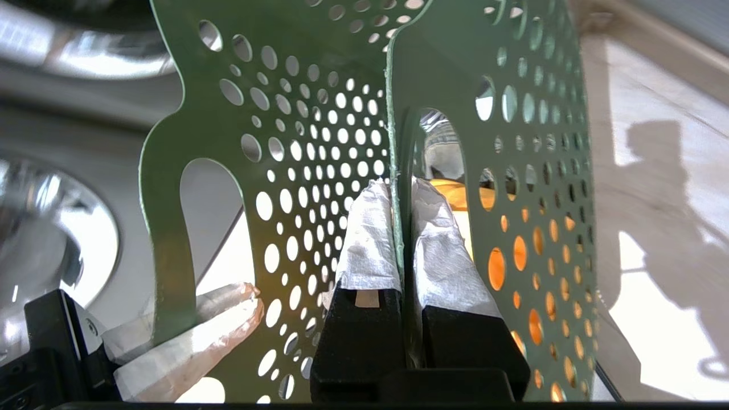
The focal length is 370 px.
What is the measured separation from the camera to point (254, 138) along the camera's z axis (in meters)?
0.208

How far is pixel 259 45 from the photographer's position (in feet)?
0.686

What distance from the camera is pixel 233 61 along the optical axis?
194 millimetres

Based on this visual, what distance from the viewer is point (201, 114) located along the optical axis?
18.0cm

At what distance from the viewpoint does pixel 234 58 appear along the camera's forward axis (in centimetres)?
19.5

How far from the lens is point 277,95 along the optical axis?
0.222 meters

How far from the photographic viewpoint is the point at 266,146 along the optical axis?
0.215 metres

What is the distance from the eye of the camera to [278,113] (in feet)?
0.734

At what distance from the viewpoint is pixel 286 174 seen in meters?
0.229
